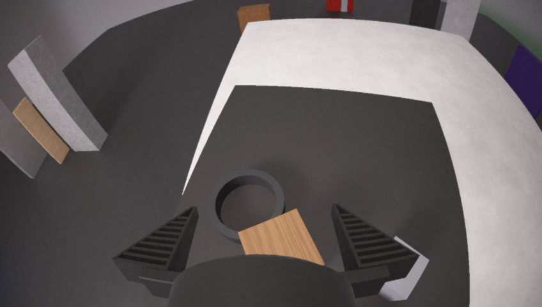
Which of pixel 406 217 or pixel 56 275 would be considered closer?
pixel 406 217

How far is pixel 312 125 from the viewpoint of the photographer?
14.35 inches

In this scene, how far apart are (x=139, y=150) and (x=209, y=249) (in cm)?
124.0

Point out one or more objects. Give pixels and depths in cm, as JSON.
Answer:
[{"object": "cube", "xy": [281, 238], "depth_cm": 20.0}]

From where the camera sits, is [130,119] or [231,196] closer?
[231,196]

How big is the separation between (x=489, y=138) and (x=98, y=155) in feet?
6.248

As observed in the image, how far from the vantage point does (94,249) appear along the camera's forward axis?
0.869 metres

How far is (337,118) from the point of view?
369 mm

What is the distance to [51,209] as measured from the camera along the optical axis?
1.041 metres

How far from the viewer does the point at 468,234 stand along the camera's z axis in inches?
8.61

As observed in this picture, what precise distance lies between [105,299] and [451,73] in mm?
1541

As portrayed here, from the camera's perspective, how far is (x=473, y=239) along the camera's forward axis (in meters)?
0.212

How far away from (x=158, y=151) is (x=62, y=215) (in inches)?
33.07

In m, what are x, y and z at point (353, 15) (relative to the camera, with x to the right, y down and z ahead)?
(0.973, -1.627, 2.227)

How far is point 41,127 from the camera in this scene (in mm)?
1084

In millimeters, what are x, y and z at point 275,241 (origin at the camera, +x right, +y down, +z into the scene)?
(4, 81, 200)

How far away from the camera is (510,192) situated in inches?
9.16

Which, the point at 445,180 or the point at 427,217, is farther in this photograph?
the point at 445,180
